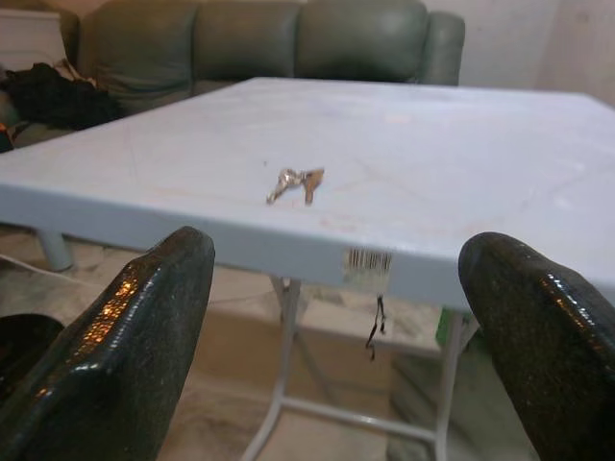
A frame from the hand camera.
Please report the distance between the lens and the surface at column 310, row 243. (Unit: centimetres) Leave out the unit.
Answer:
26.0
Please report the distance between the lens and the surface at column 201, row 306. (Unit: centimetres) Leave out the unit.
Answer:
9.3
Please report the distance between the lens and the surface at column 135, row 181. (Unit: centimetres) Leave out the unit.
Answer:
33.5
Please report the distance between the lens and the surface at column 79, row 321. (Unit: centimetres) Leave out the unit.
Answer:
6.1
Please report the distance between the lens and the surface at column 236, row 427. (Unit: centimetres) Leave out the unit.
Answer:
89.9
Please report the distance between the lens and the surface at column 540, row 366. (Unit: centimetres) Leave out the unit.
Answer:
7.0
